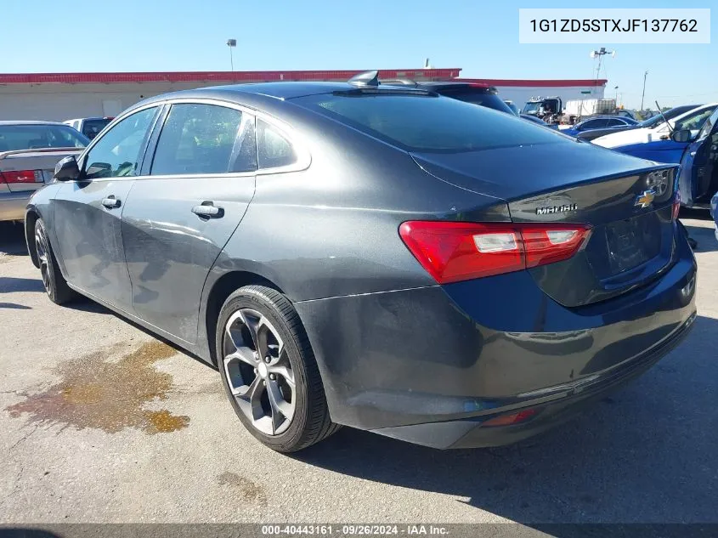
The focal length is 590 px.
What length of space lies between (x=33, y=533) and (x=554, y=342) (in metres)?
2.10

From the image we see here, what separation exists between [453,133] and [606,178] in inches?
30.1

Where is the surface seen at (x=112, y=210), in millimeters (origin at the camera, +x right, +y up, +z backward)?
(-1512, 360, -3648)

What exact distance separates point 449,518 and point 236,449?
1.09 m

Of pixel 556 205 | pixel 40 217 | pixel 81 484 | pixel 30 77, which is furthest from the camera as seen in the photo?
pixel 30 77

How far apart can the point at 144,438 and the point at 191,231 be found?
106 cm

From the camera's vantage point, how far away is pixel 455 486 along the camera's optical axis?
2.52 metres

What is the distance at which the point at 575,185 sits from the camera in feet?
7.14

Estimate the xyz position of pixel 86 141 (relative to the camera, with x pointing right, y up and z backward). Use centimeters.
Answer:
(-400, 187, -873)

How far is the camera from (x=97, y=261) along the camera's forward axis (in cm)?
396

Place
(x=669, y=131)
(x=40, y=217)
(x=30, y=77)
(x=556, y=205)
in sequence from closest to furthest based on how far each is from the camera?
(x=556, y=205), (x=40, y=217), (x=669, y=131), (x=30, y=77)

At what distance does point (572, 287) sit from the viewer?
2.13 meters

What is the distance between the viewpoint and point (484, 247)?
2.02m

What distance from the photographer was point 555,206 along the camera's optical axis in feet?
6.91

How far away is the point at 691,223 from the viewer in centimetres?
785

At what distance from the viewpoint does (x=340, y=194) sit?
7.66 feet

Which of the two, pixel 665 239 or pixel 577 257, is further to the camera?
pixel 665 239

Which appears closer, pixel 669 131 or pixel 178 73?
pixel 669 131

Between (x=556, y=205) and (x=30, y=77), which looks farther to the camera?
(x=30, y=77)

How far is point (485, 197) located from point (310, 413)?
3.73 feet

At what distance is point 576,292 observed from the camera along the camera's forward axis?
7.02 ft

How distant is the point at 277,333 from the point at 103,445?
115cm

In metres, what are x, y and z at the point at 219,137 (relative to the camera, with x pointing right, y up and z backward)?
(-0.72, 0.68, -3.08)
